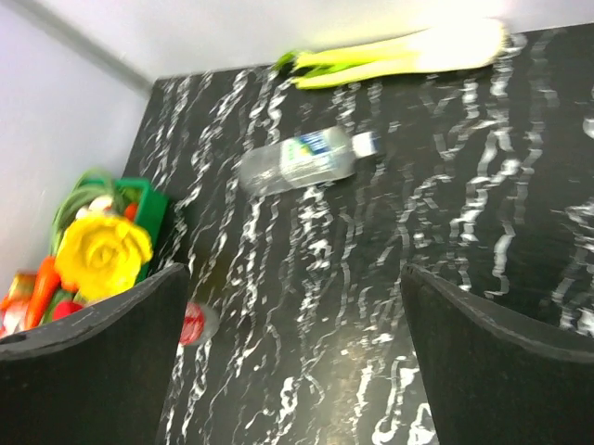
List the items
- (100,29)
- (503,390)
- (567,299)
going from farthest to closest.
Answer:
1. (100,29)
2. (567,299)
3. (503,390)

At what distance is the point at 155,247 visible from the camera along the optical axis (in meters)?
0.687

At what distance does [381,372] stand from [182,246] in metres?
0.405

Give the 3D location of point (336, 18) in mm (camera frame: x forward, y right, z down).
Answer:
(519, 52, -300)

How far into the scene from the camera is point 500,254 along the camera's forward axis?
1.323ft

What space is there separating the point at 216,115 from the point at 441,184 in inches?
17.71

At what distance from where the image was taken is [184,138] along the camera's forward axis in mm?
733

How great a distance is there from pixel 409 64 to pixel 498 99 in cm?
12.5

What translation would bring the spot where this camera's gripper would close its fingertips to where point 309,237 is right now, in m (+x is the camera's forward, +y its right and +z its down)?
(0.380, 0.015, -0.003)

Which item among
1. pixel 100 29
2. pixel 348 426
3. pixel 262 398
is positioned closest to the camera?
pixel 348 426

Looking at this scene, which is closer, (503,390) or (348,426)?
(503,390)

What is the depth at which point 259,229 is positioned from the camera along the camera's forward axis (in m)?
0.578

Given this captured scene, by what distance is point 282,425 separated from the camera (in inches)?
18.62

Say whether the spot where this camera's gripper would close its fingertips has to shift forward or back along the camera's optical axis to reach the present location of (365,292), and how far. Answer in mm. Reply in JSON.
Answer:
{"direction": "forward", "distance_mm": 318}

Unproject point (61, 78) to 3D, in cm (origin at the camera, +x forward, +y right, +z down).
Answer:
(71.9, -47.8, -29.7)

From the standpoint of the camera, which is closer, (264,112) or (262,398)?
(262,398)

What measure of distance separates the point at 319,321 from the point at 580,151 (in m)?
0.362

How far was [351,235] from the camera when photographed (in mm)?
499

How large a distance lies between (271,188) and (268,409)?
31.4 centimetres

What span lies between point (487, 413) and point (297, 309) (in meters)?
0.435

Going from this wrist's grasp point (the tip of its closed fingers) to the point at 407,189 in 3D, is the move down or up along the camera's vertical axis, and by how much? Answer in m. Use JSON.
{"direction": "up", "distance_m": 0.068}

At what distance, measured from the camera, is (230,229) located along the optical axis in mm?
608

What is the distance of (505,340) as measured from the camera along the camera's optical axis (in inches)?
2.93

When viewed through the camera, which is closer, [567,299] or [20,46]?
[567,299]

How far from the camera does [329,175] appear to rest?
500mm

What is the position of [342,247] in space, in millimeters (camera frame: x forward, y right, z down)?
(500, 58, 28)

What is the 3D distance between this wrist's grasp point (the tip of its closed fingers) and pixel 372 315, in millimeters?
332
